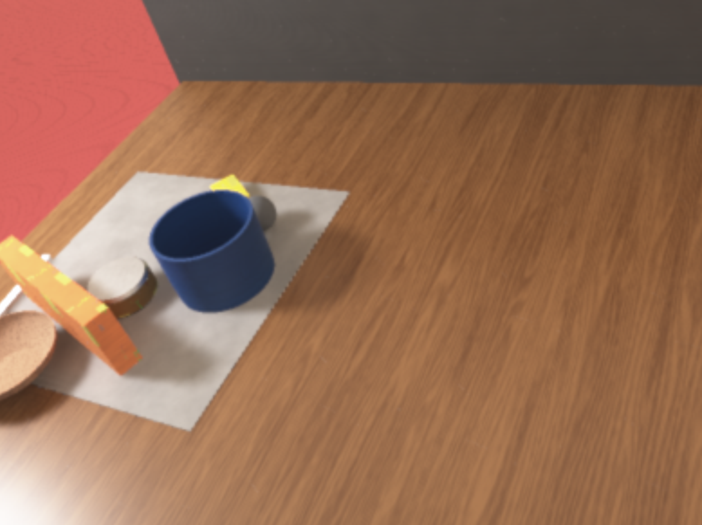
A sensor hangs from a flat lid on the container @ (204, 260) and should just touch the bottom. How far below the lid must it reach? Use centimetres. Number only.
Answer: 8.5
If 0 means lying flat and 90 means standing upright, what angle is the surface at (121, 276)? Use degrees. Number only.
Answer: 0
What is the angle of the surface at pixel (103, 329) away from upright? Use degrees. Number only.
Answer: 0
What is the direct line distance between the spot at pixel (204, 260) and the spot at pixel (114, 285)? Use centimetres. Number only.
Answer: 16.0
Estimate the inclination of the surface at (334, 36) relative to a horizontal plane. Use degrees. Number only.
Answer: 90
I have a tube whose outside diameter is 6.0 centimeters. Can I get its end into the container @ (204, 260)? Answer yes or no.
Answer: yes
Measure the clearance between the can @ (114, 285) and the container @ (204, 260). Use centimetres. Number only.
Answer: 2.8
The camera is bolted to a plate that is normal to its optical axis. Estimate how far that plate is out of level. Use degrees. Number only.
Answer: 49
